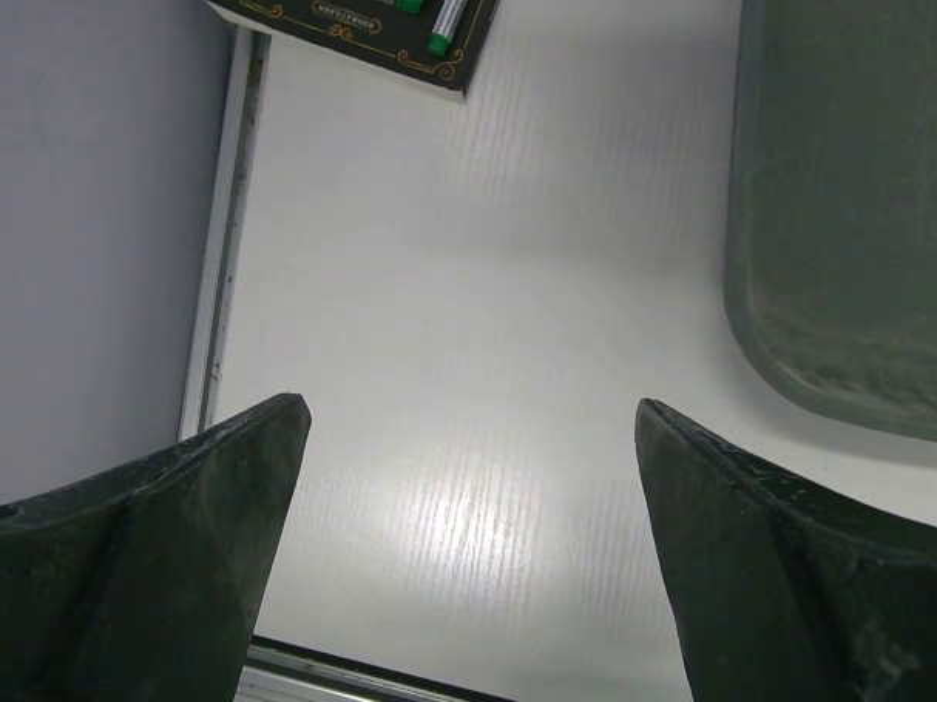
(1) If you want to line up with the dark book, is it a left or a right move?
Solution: Looks like left.
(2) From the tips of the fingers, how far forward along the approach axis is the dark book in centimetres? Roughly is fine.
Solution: Around 25 centimeters forward.
